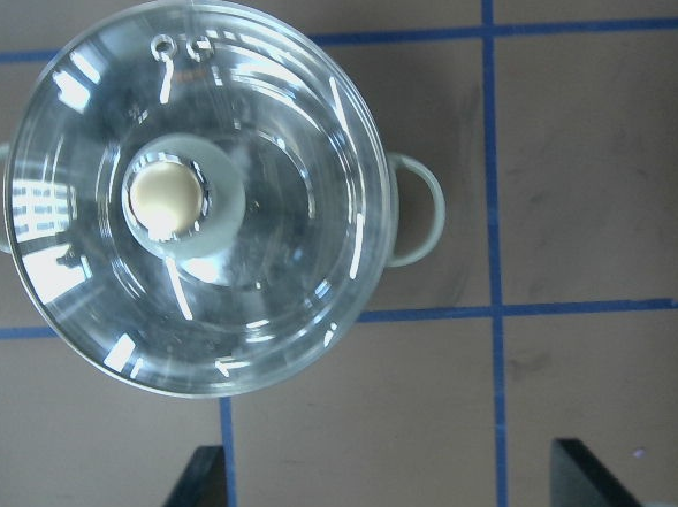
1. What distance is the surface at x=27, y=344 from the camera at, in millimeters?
It's about 490 mm away.
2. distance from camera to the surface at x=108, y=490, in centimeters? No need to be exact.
I'd say 50 cm.
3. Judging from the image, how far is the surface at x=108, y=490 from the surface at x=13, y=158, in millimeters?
About 318 mm, straight-line.
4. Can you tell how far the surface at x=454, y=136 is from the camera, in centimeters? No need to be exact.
Roughly 47 cm.
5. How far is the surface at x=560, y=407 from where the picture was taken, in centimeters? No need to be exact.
I'd say 48 cm.
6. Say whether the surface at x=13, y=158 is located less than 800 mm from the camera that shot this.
yes
